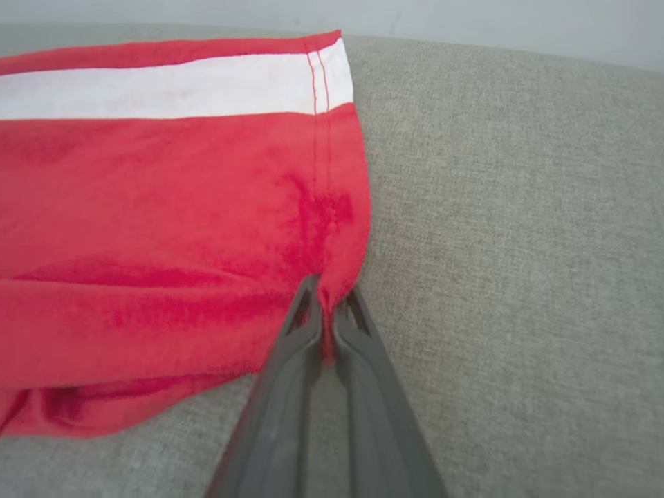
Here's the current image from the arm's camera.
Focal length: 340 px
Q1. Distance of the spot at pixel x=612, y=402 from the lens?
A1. 8.5 centimeters.

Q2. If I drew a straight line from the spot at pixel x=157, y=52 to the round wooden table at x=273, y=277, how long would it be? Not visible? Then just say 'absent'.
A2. absent

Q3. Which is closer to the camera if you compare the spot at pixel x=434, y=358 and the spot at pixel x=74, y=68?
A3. The spot at pixel x=434, y=358.

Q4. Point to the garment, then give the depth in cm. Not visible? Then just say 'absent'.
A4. x=104, y=207, 11.7 centimeters

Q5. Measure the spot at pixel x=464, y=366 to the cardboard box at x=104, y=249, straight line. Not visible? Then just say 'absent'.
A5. absent

